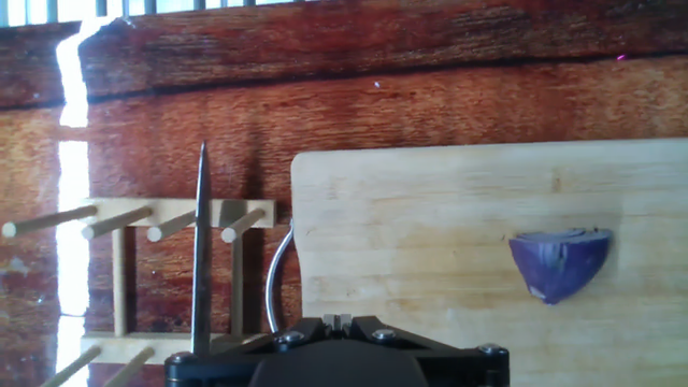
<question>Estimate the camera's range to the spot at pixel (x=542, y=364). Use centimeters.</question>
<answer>Approximately 38.7 cm.</answer>
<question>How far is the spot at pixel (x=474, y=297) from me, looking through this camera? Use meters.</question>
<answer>Its depth is about 0.383 m.</answer>
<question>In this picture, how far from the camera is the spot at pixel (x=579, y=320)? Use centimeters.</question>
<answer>About 38.3 cm.</answer>
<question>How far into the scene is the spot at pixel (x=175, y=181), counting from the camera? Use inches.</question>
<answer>Its depth is about 15.6 in.</answer>
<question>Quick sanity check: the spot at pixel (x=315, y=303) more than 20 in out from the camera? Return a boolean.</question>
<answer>False</answer>
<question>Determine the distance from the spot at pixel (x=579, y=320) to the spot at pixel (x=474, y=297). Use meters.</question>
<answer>The distance is about 0.084 m.</answer>
